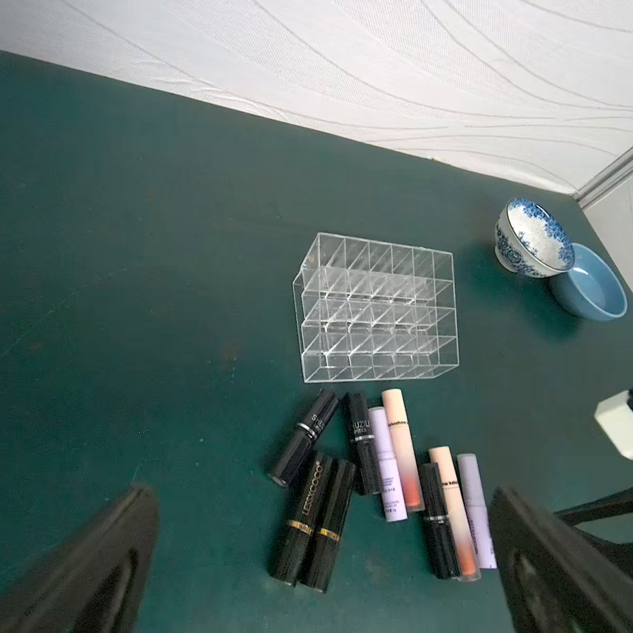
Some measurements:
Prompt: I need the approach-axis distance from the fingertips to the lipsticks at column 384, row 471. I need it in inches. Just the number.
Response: 5.3

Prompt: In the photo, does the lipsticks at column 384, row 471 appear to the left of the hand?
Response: No.

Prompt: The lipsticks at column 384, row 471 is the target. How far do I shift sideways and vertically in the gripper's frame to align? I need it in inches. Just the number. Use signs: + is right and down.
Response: [1.9, 5.9]

